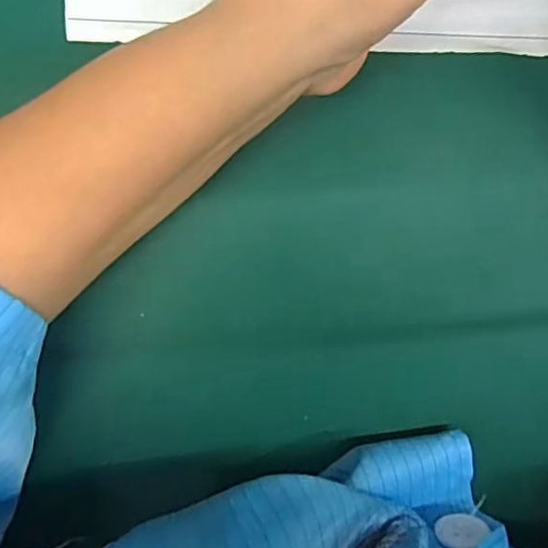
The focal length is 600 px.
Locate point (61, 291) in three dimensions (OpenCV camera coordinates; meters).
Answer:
(-0.065, 0.003, 0.200)

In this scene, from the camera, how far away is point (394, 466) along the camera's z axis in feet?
0.76

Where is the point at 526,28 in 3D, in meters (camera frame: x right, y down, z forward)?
(0.106, -0.103, 0.226)

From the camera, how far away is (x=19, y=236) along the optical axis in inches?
6.73

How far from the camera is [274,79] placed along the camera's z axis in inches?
6.45

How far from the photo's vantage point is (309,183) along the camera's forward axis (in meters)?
0.23

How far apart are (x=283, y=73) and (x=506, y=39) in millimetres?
119

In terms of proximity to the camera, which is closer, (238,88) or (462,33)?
(238,88)

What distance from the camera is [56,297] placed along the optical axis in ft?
0.66

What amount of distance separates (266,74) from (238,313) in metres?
0.11

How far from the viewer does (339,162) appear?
0.760 feet

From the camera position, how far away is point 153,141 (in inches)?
6.48

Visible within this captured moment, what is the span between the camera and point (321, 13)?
0.15 metres

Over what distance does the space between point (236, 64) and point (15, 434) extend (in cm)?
13.4

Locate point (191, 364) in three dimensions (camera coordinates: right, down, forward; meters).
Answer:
(-0.031, 0.033, 0.252)

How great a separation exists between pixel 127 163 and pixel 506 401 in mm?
182

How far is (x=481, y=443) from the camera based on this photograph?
0.25 m

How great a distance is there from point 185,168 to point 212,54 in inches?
1.50
